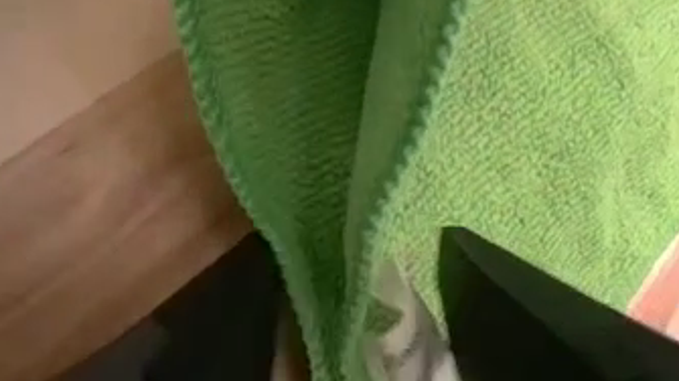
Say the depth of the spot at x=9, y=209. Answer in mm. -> That's 86 mm.
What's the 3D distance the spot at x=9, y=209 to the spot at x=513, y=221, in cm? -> 10.5 cm
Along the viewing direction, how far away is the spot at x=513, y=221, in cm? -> It's roughly 15.0 cm from the lens.
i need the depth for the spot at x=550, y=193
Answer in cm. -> I'd say 15.8 cm.
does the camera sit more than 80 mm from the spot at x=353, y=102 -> Yes
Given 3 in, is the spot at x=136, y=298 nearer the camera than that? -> No
